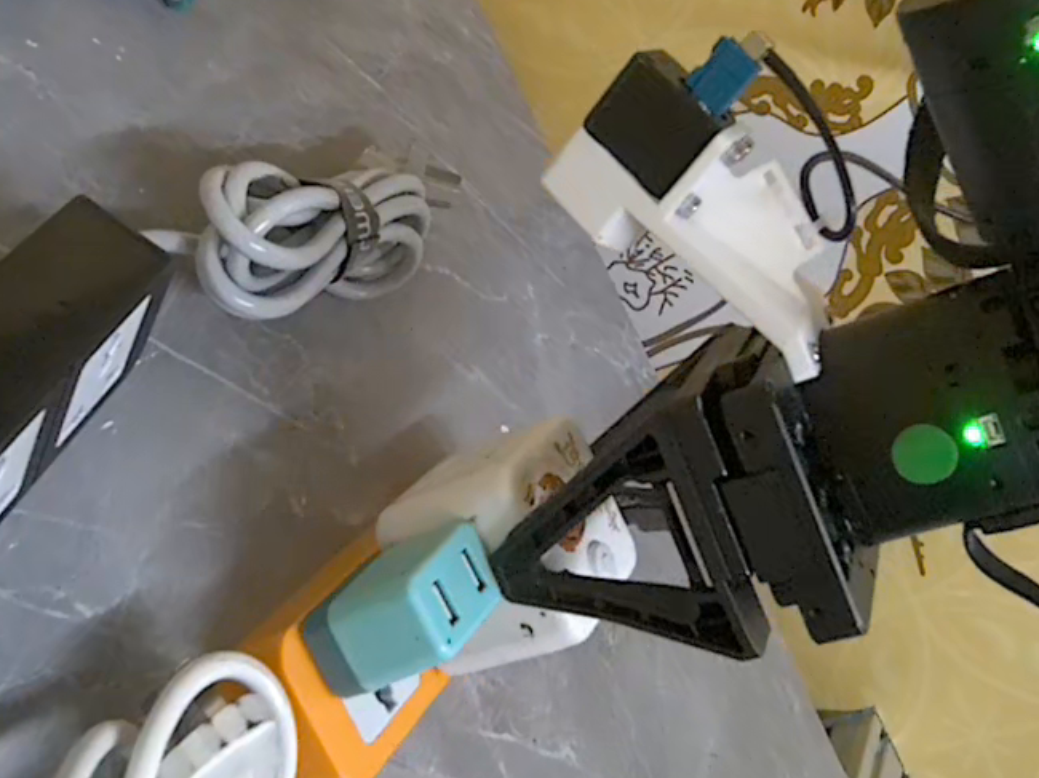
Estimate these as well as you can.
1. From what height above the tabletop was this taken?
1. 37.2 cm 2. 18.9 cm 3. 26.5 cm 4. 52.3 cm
3
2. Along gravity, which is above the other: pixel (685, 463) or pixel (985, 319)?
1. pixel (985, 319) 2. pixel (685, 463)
1
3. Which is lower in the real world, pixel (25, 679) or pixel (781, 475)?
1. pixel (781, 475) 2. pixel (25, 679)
2
